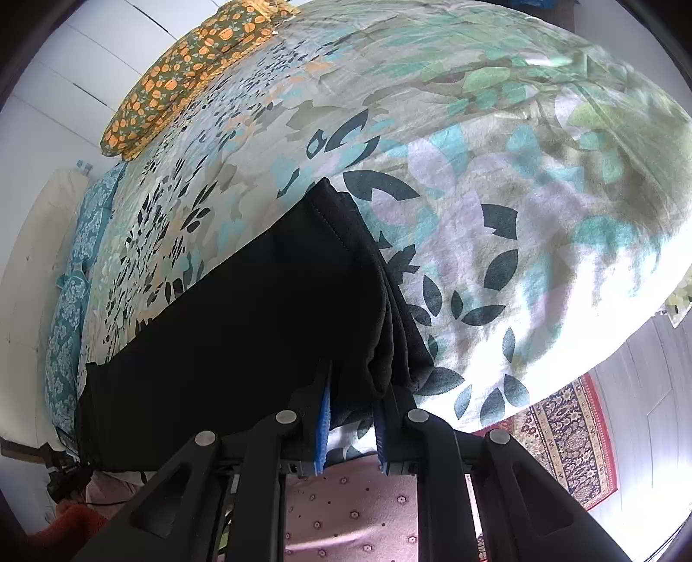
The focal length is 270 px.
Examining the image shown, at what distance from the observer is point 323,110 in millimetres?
237

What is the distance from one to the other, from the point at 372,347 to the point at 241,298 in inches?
3.91

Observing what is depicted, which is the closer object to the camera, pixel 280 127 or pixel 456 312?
pixel 456 312

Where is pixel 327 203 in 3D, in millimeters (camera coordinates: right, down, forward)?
(-13, -55, 149)

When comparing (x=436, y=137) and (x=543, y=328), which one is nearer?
(x=543, y=328)

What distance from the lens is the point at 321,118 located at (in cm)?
23.2

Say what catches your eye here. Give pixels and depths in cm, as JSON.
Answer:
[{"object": "bed", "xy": [497, 207], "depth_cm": 12.6}]

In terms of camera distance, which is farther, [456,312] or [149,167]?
[149,167]

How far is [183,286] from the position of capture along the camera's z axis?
251 millimetres

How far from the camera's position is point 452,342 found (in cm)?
11.8

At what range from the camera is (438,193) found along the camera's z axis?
0.146 metres

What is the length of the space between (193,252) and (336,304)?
21.5 centimetres

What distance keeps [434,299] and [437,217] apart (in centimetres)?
4.9

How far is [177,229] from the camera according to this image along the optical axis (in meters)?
0.316

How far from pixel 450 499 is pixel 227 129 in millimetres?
502

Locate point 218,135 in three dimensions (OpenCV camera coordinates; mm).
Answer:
(-230, -281, 360)

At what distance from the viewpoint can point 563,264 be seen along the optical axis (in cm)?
9.8

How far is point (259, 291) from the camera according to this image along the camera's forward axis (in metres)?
0.160
